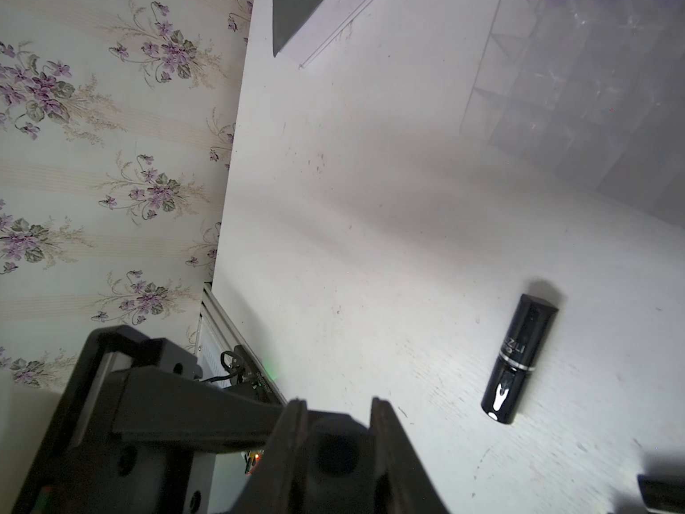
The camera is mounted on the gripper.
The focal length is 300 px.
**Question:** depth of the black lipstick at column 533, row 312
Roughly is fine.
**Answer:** 17 cm

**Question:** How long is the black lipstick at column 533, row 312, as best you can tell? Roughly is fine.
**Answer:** 8 cm

